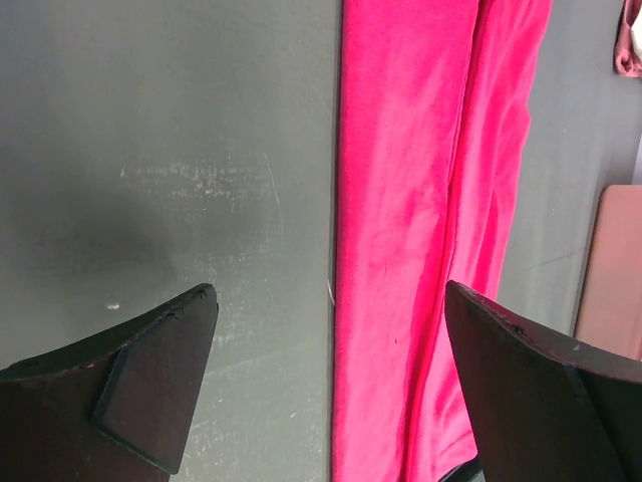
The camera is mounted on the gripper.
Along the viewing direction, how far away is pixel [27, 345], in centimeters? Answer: approximately 13.0 cm
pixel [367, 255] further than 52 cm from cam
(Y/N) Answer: N
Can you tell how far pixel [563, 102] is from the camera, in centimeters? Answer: approximately 39.7 cm
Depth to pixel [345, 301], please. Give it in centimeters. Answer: approximately 22.3 cm
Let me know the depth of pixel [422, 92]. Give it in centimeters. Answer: approximately 23.2 cm
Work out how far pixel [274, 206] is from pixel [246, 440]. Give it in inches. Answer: approximately 4.8 in
